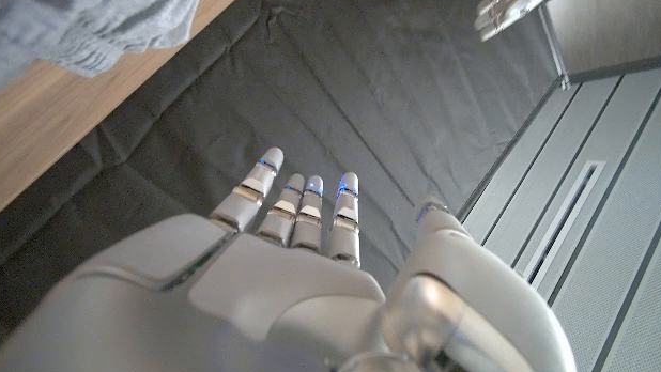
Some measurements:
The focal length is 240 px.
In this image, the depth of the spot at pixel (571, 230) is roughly 146.4 cm.
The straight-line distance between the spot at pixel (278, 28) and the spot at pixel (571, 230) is 193.9 cm.
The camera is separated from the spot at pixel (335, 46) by 55.3 cm.
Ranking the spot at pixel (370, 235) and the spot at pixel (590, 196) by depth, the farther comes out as the spot at pixel (590, 196).
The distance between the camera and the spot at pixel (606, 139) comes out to 154.0 cm.
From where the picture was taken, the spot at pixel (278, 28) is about 49.8 cm away.
